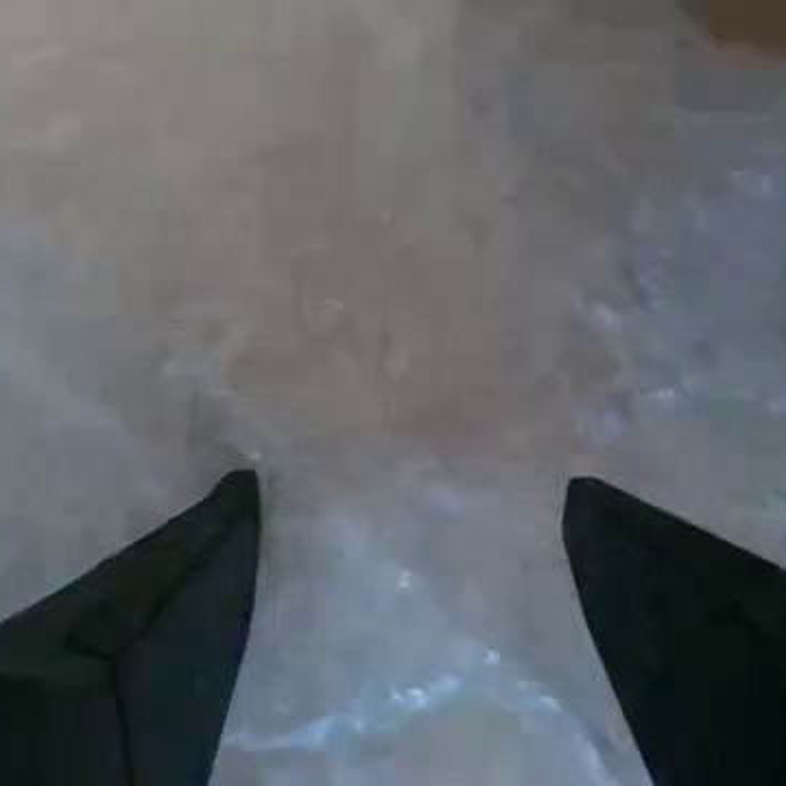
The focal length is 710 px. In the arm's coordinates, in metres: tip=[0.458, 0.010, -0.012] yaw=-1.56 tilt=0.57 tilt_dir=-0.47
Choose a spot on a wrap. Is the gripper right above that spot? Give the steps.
Wrap: pixel (405, 636)
Going straight down, the gripper lands at: (427, 516)
Gap right in the picture ~ -0.004 m
Gap up in the picture ~ -0.018 m
Picture right, in the arm's axes = (cos(yaw), sin(yaw)) = (cos(-1.56), sin(-1.56)) = (0.011, -1.000)
Picture up, in the arm's axes = (-sin(yaw), cos(yaw)) = (1.000, 0.011)
Move = gap right * picture right + gap up * picture up = -0.004 * (0.011, -1.000) + (-0.018) * (1.000, 0.011) = (-0.018, 0.004) m
New position = tip + move = (0.458, 0.010) + (-0.018, 0.004) = (0.440, 0.014) m
Length of the move = sqrt((-0.018)**2 + 0.004**2) = 0.018 m
Lined up (within 0.02 m)? 0.018 < 0.02, so yes
